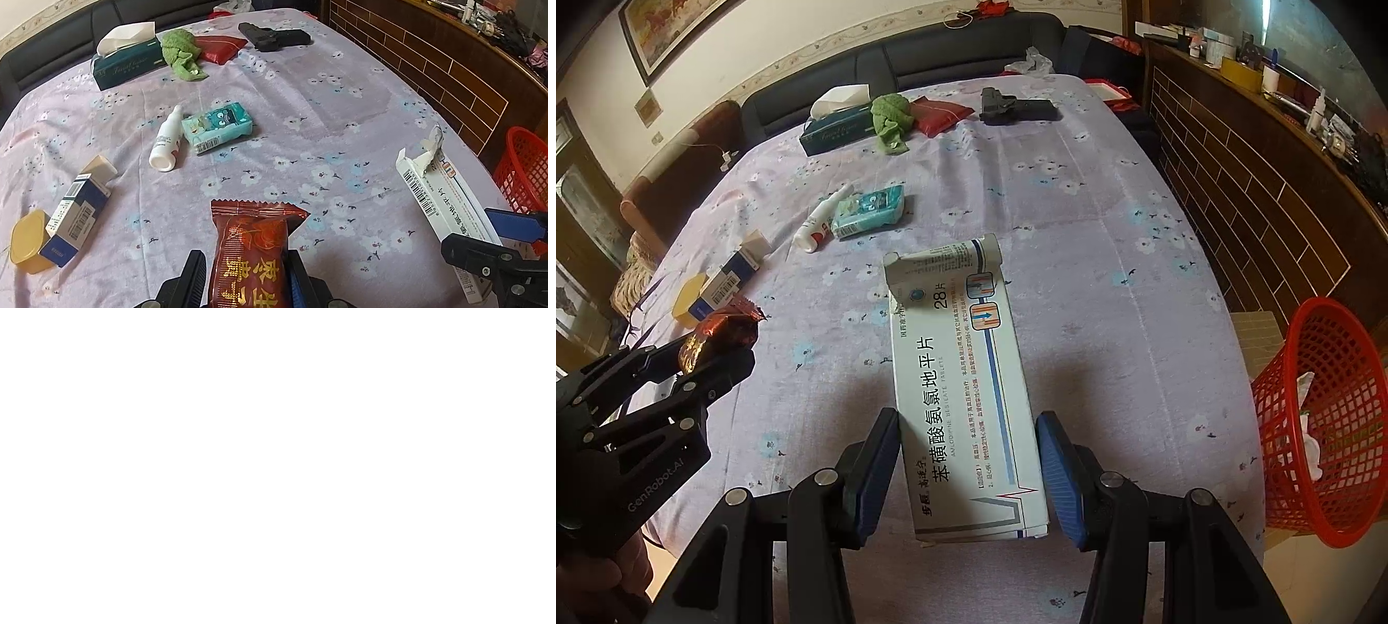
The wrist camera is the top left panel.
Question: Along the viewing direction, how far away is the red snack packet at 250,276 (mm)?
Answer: 92

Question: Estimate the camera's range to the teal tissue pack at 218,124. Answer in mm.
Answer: 291

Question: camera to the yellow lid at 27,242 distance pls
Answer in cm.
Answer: 20.4

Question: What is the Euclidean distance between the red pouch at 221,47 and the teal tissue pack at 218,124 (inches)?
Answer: 9.2

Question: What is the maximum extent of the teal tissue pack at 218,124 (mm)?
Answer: 79

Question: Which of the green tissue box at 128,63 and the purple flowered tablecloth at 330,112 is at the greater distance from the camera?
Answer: green tissue box

